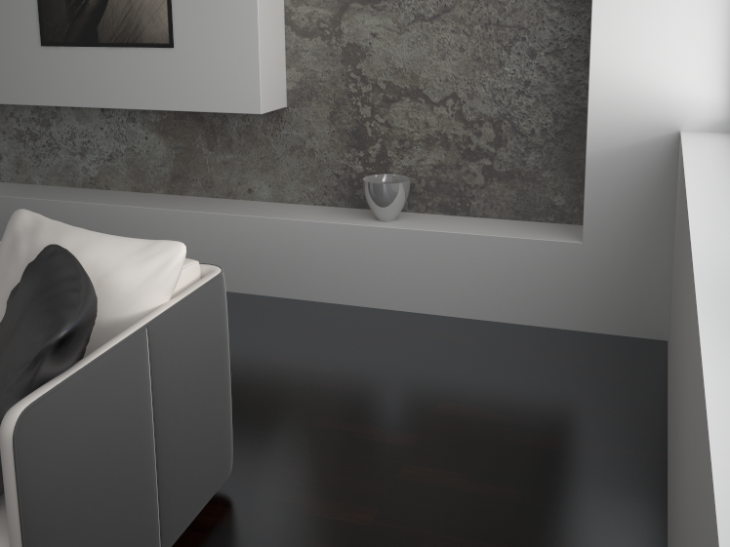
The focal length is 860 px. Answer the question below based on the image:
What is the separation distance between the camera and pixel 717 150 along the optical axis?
2.88m

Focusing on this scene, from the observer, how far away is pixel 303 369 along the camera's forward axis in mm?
3356

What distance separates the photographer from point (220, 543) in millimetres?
2347

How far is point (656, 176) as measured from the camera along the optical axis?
3.38 m

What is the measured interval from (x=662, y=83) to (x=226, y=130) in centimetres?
210

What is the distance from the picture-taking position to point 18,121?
15.3ft

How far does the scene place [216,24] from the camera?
12.5 ft

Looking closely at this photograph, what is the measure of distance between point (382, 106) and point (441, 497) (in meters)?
2.01

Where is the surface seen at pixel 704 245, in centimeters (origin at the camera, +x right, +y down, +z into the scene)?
(72, -6, 183)

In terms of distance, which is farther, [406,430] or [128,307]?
[406,430]

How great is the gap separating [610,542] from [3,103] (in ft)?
11.6

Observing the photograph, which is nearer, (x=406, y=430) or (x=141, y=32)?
(x=406, y=430)

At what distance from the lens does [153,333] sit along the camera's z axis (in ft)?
6.70

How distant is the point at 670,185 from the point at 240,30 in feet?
6.44

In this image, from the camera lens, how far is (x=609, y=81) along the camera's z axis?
10.9 feet

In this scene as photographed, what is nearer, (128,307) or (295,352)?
(128,307)

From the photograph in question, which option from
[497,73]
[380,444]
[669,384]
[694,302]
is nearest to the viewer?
[694,302]

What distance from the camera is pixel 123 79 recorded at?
4042mm

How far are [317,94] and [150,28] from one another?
834 mm

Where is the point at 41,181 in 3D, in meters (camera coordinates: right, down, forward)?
(-1.78, -0.51, 4.72)

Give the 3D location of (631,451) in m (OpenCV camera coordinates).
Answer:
(0.83, 0.55, 2.75)

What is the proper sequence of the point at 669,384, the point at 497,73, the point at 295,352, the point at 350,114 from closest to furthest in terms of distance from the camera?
the point at 669,384 → the point at 295,352 → the point at 497,73 → the point at 350,114

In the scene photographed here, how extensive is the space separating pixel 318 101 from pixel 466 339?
1340mm
